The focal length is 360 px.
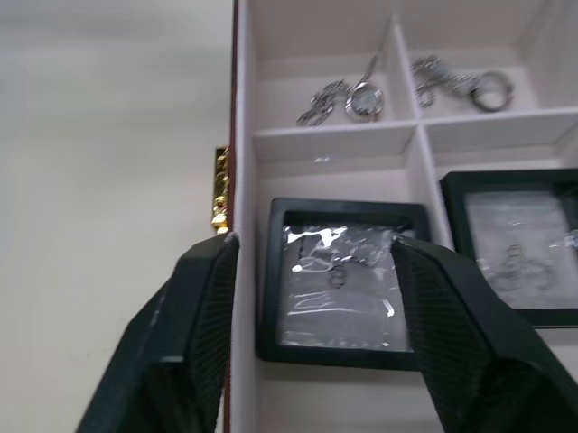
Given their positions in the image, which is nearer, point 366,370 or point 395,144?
point 366,370

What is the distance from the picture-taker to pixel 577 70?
0.18 metres

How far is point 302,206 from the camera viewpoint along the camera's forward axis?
165mm

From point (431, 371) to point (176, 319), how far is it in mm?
58

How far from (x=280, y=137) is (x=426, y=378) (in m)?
0.12

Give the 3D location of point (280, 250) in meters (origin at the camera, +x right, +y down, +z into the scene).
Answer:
(-0.004, 0.016, 0.159)

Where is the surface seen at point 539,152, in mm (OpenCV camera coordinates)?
(135, -34, 187)

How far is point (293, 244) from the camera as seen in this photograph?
0.543ft

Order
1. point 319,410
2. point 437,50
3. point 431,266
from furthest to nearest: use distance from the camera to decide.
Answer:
point 437,50
point 319,410
point 431,266

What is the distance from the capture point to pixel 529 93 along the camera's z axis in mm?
205

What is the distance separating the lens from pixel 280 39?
0.20 meters

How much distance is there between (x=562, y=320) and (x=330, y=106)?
0.15m

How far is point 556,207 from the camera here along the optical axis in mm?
172

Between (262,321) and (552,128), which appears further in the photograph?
(552,128)

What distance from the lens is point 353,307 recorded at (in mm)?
156

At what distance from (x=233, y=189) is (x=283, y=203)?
1.58 inches

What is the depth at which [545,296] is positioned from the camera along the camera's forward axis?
0.16 metres

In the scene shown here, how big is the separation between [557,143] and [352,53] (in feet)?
0.40

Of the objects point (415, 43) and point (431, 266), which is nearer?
point (431, 266)

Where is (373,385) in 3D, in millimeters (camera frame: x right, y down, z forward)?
(37, 73, 151)

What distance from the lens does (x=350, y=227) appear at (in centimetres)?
16.7

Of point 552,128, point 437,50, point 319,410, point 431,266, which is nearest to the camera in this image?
point 431,266

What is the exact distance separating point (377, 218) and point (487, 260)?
0.06 m
